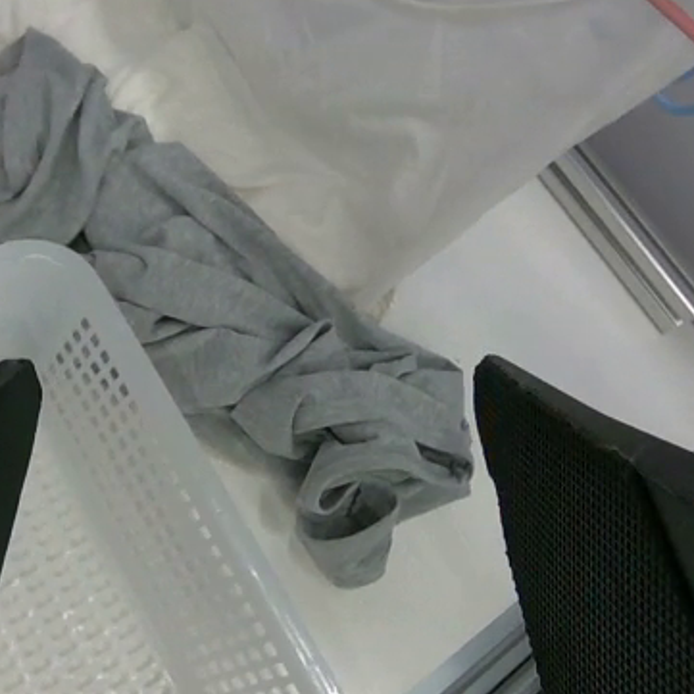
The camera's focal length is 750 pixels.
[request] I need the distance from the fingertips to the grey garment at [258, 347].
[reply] 319 mm
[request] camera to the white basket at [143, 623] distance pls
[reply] 420 mm
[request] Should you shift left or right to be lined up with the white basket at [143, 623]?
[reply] left
